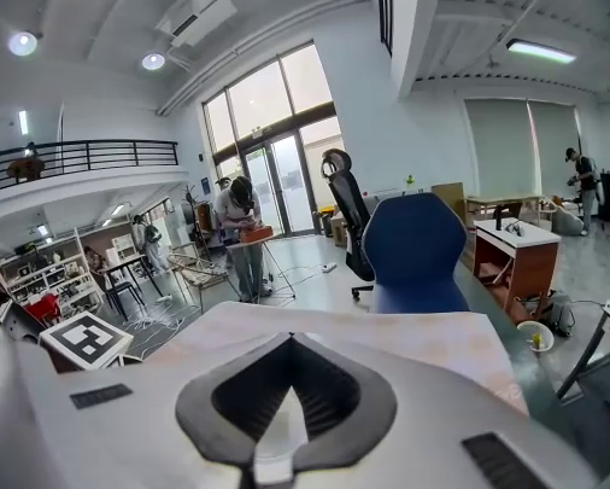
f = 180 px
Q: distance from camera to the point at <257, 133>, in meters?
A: 3.839 m from the camera.
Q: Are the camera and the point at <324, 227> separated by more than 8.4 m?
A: No
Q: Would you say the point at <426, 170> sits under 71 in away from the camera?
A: No
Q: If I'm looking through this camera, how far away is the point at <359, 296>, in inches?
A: The point at <359, 296> sits about 59.2 in away.
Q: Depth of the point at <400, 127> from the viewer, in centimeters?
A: Estimated at 270.5 cm.
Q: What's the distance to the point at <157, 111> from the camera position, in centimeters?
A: That's 365.7 cm.
